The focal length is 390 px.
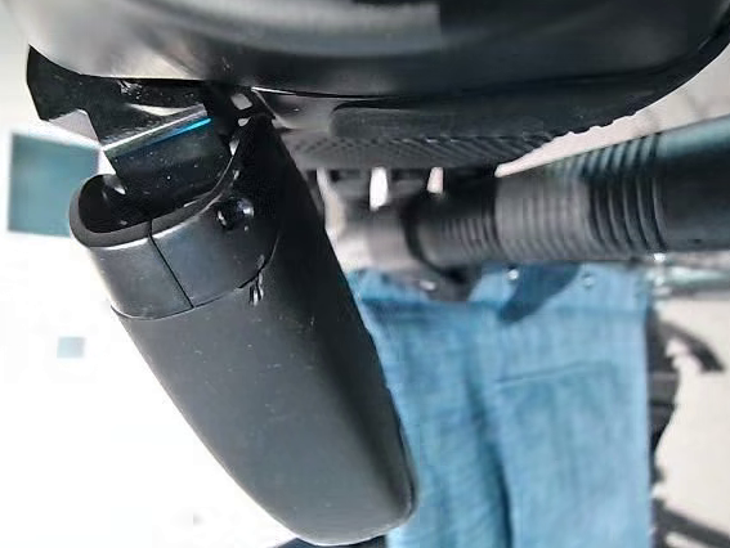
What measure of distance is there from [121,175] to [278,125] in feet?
0.08

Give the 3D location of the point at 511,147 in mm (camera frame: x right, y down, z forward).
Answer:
(28, -24, 77)

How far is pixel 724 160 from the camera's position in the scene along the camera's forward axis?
0.17 meters

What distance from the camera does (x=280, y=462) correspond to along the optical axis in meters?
0.08

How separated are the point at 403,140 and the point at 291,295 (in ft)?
0.11

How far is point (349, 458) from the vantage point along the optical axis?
7.8cm

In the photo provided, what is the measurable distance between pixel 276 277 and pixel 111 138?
30mm

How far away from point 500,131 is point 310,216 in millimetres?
34

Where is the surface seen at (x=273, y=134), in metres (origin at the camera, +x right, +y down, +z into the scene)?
(-0.015, -0.022, 0.063)

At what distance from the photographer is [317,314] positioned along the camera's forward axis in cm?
6.7

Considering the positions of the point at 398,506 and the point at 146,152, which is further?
the point at 398,506

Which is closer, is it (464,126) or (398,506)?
(464,126)

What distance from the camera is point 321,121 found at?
2.50 inches

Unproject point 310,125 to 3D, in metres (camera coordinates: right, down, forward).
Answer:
(-0.009, -0.024, 0.065)

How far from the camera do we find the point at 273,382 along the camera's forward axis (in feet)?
0.22

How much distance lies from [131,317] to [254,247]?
0.02 meters

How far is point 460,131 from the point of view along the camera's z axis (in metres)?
0.07

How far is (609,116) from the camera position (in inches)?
2.51

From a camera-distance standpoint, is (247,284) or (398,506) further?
(398,506)

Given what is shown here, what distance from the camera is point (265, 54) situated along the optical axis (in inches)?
1.96

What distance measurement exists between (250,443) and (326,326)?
2.9cm
